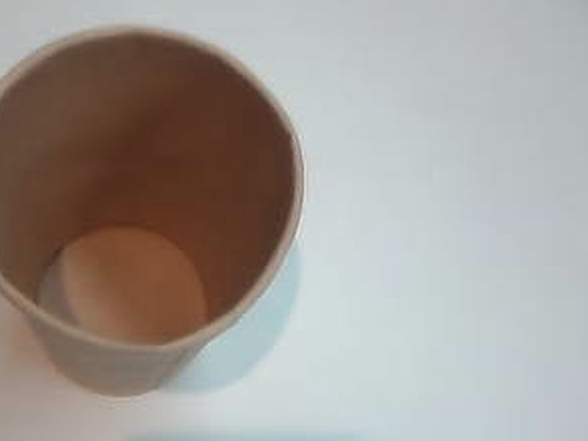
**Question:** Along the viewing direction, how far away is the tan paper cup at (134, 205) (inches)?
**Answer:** From where the picture was taken, the tan paper cup at (134, 205) is about 10.6 inches away.

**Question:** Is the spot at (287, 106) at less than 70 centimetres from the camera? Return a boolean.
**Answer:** True

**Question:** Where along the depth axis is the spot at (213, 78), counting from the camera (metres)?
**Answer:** From the viewpoint of this photo, the spot at (213, 78) is 0.214 metres away.

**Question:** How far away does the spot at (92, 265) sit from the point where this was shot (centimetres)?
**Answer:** The depth of the spot at (92, 265) is 27.4 centimetres.

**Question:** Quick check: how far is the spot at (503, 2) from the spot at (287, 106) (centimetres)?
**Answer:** The spot at (287, 106) lies at a distance from the spot at (503, 2) of about 9.8 centimetres.

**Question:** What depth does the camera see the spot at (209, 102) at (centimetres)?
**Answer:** The spot at (209, 102) sits 22.0 centimetres from the camera.

